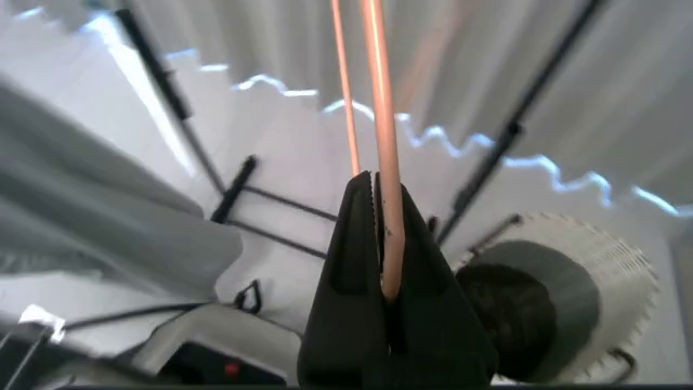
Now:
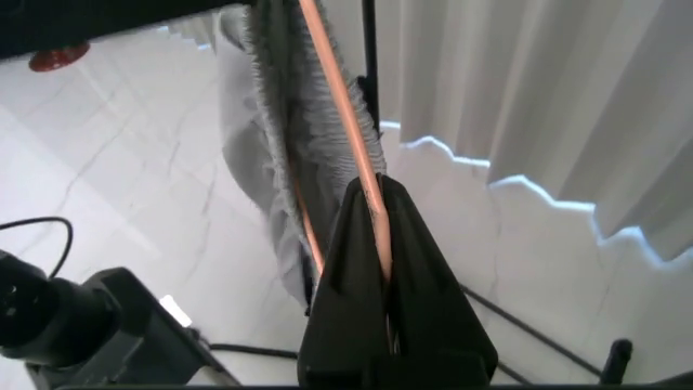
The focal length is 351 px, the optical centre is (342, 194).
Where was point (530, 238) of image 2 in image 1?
[358, 152]
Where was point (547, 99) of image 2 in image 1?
[343, 21]
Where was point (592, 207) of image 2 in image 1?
[407, 116]
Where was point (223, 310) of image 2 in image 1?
[68, 292]
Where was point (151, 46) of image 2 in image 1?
out of view
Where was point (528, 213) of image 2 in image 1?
[355, 131]
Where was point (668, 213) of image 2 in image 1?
[450, 110]
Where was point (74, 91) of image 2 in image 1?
out of view
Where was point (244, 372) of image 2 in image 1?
[106, 342]
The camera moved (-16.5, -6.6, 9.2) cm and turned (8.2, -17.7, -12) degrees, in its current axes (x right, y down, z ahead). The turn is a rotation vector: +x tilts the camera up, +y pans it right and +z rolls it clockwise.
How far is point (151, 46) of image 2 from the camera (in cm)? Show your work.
Match in image 1: out of view, so can't triangulate
Depth ~ 238.0 cm
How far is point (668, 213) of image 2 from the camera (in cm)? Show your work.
Match in image 1: (450, 110)
Lens distortion: too large to triangulate
Depth ~ 101.8 cm
